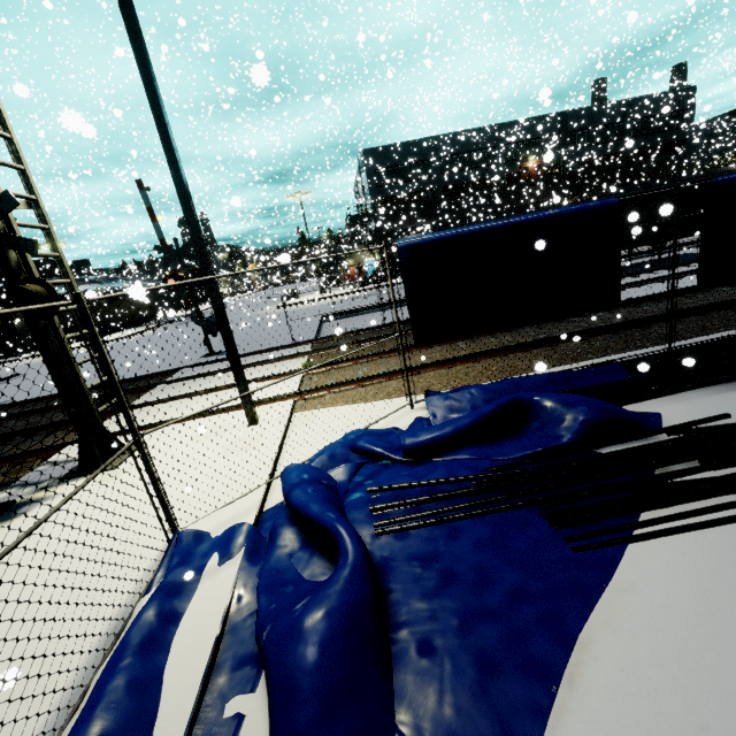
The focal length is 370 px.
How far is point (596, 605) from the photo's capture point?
2.97 m

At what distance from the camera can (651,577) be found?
3109 millimetres

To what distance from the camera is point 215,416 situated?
866 centimetres

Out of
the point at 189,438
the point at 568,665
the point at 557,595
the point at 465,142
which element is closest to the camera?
the point at 568,665

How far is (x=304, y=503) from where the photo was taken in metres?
4.19

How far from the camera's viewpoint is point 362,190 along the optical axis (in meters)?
51.8

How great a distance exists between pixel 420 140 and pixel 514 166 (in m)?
12.1

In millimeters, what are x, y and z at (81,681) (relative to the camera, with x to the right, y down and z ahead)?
(-2371, 2590, 3041)

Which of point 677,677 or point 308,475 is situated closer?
point 677,677

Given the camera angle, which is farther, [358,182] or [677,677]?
[358,182]

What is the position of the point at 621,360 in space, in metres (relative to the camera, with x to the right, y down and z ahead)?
(5.10, -0.15, 7.40)

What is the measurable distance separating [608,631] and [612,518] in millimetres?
1284

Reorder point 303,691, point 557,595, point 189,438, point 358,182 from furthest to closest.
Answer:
1. point 358,182
2. point 189,438
3. point 557,595
4. point 303,691

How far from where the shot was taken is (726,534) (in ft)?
11.0

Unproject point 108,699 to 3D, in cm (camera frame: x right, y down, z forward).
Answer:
(-188, 240, 266)

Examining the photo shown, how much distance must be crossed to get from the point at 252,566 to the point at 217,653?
2.87 ft

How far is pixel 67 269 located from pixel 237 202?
4.35 meters

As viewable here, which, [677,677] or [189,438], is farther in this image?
[189,438]

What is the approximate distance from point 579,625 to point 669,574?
100 centimetres

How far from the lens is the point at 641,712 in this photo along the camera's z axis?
2303 mm

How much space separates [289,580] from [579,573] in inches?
106

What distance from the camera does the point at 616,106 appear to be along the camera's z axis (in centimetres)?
4425

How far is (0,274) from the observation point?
1577 inches
